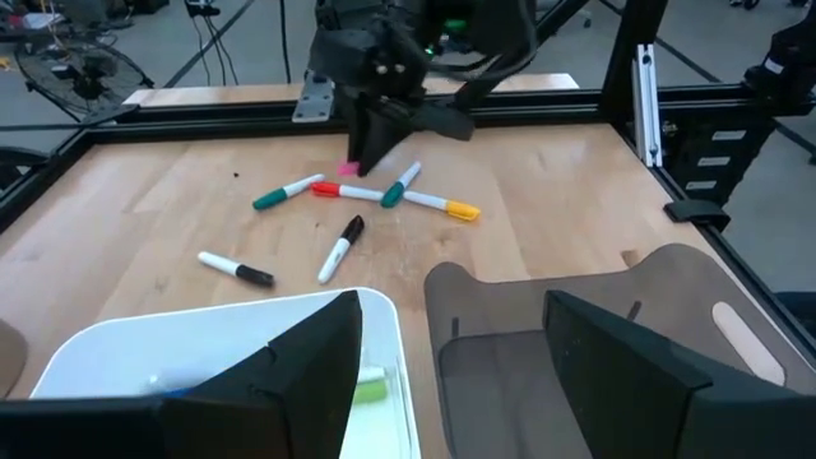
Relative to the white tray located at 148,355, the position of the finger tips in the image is higher.
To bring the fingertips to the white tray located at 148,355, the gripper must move 7 inches left, 4 inches down and 5 inches forward.
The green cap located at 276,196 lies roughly 15 inches from the fingertips.
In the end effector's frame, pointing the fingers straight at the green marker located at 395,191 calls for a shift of 1 inch left and 2 inches down.
